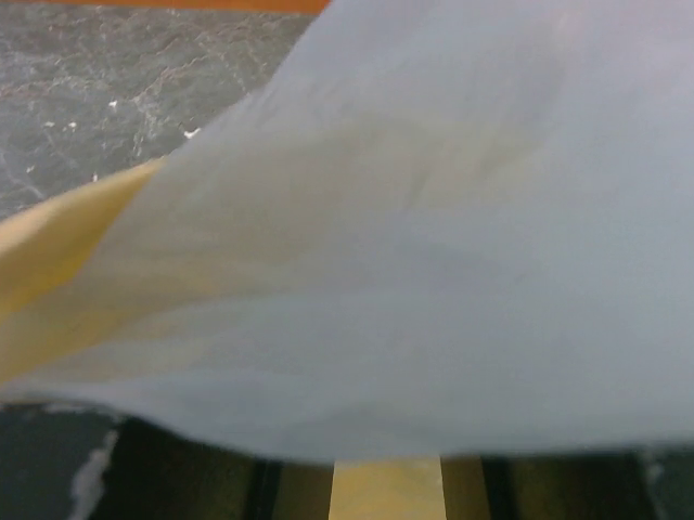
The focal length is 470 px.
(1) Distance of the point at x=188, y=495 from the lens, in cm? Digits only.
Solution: 4.6
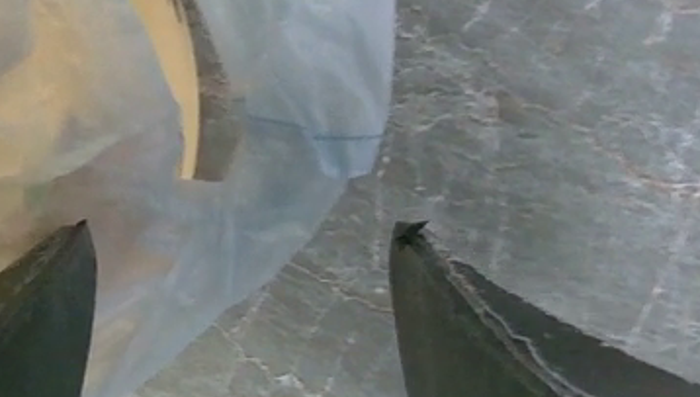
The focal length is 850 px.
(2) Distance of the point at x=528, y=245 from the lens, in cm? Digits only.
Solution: 26.0
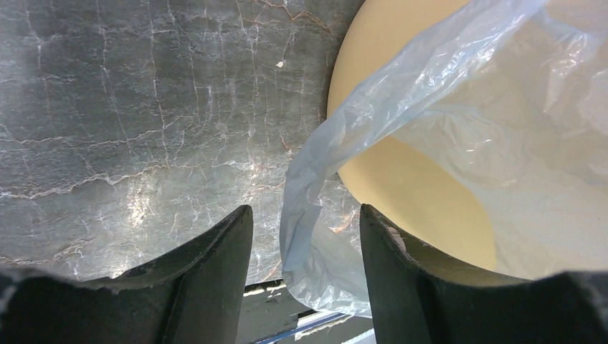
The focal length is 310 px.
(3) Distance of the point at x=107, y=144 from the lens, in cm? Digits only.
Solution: 13.9
